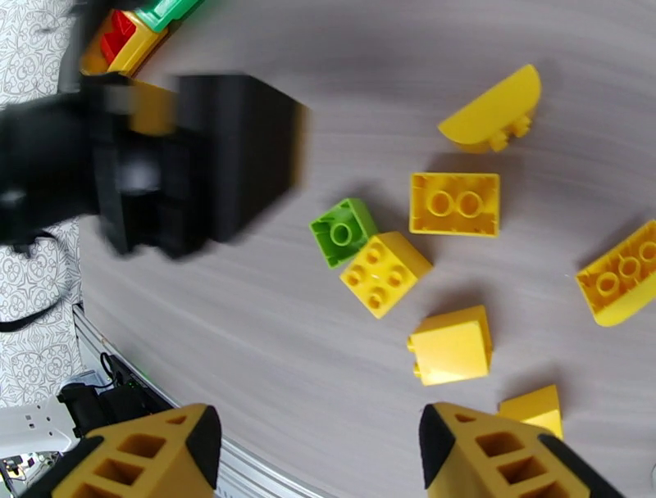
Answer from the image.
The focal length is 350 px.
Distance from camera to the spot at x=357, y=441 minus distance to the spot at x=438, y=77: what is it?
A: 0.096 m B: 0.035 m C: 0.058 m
C
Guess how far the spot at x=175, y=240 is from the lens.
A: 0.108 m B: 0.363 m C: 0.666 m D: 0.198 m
A
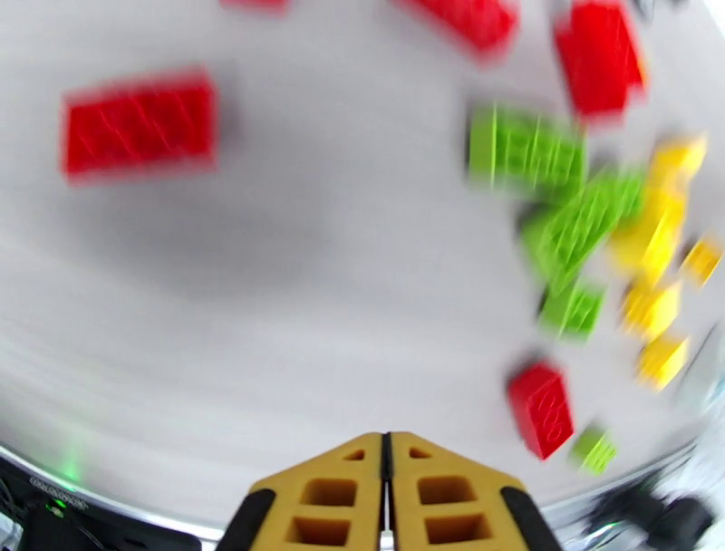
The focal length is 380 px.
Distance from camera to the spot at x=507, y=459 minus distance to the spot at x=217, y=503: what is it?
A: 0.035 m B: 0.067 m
B
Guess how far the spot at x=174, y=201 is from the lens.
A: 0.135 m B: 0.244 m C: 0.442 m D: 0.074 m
A
